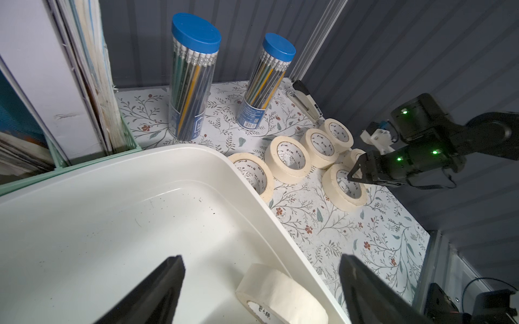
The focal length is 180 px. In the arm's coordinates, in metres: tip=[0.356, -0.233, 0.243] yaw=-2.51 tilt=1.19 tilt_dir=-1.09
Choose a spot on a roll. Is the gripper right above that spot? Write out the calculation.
Roll: pixel (251, 165)
Spot straight below the gripper: (202, 300)
Error right in the picture ≈ 0.058 m
Error up in the picture ≈ 0.225 m
Picture right, in the arm's axes = (cos(yaw), sin(yaw)) = (cos(-2.51), sin(-2.51)) = (-0.807, -0.590)
Picture up, in the arm's axes = (-sin(yaw), cos(yaw)) = (0.590, -0.807)
Move = error right * picture right + error up * picture up = 0.058 * (-0.807, -0.590) + 0.225 * (0.590, -0.807) = (0.086, -0.216) m
Goal = tip + move = (0.356, -0.233) + (0.086, -0.216) = (0.442, -0.449) m
Length of the move = sqrt(0.086^2 + (-0.216)^2) = 0.232 m
Lined up (within 0.02 m)? 0.232 >= 0.02, so no
